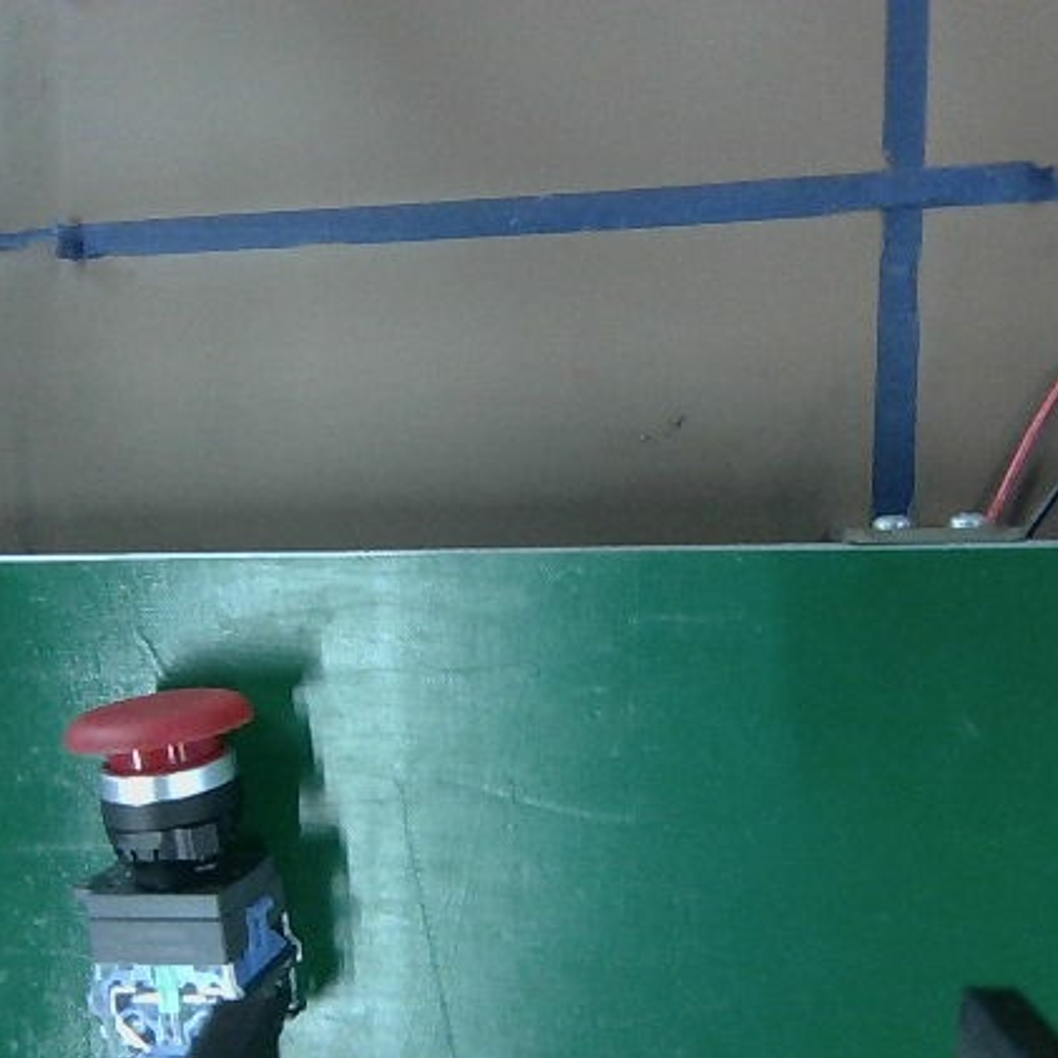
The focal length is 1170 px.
[request] What is the real-world size of the red button at its longest, in mm? Tell me briefly.
[reply] About 38mm, I think.
